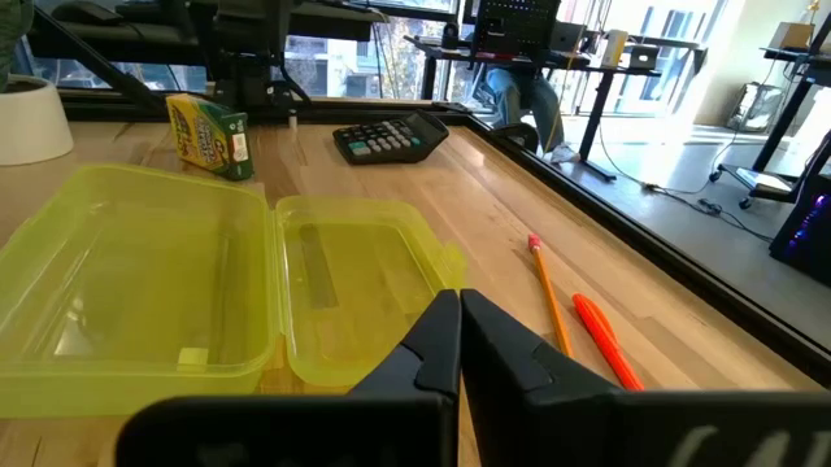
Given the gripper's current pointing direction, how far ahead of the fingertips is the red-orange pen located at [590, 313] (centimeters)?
The red-orange pen located at [590, 313]: 19.3 cm.
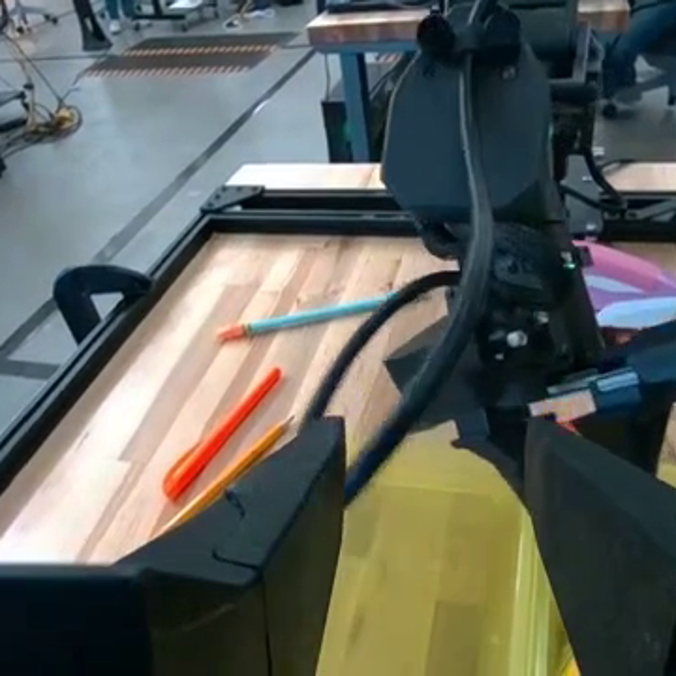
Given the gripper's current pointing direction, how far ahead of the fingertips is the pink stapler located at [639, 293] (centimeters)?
The pink stapler located at [639, 293]: 36.2 cm.
